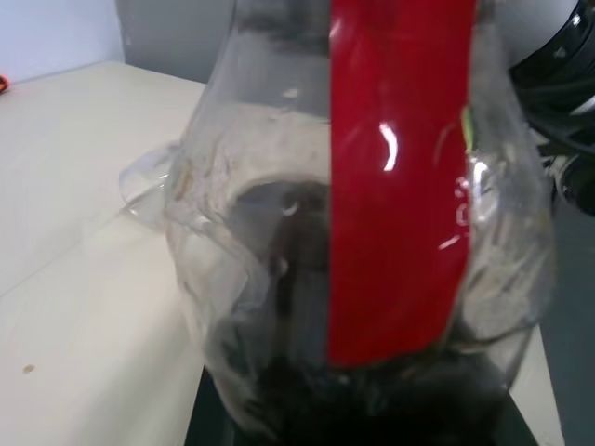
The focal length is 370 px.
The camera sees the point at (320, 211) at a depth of 125 millimeters.
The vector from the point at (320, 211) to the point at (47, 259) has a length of 275 millimeters.
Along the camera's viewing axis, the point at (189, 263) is 156 millimeters out.
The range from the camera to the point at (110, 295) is 275 millimeters.
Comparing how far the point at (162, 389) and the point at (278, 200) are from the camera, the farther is the point at (162, 389).
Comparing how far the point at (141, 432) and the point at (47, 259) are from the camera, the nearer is the point at (141, 432).
